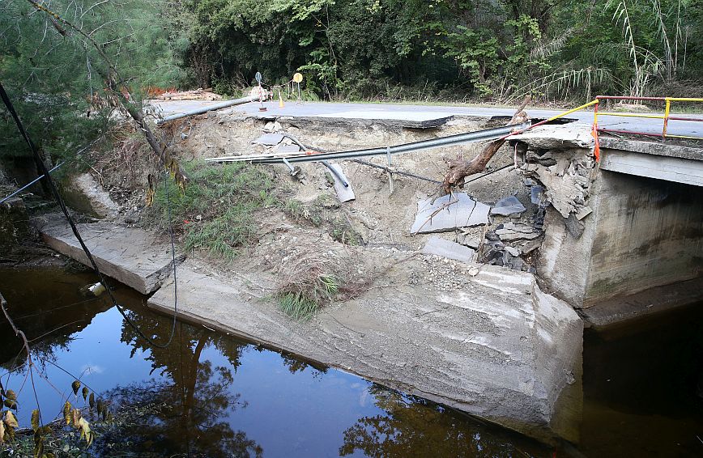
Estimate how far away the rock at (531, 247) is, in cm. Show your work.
Endpoints: (521, 252), (541, 239)
Real size ≈ 43.3 cm
Apparent size = √((541 - 521)² + (252 - 239)²) = 24 px
Focal length ≈ 490 px
Depth = focal length · real size / apparent size = 490 · 43.3 / 24 = 884.0 cm
